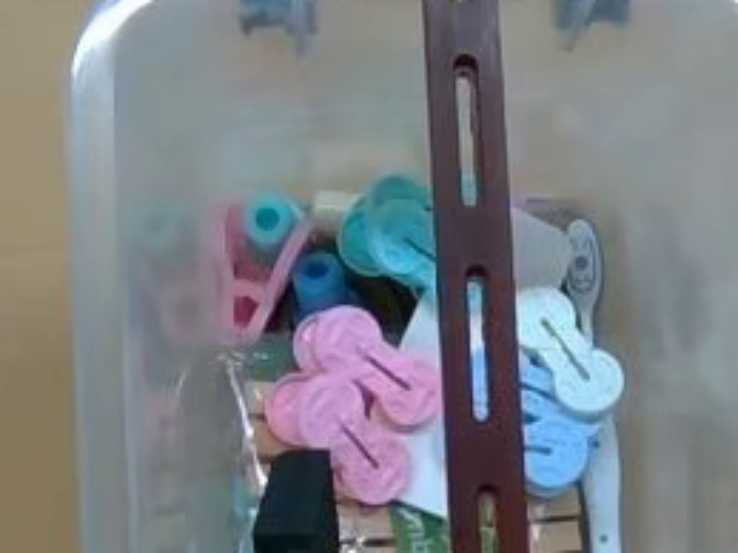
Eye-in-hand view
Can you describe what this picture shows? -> A view down into a translucent plastic bin holding pink, teal, white and blue plastic pieces and other small items, with a slotted dark reddish-brown bar and a black block-like part in front.
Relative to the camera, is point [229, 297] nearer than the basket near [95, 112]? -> no
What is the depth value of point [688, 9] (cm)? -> 30.8 cm
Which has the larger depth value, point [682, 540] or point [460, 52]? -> point [682, 540]
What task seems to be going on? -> Picking or placing small items in a plastic bin
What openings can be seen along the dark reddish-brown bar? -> The bar has a row of long, narrow slots with rounded ends.
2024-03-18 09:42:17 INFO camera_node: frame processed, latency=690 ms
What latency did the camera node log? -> 690 ms
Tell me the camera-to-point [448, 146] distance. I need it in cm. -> 26.6 cm
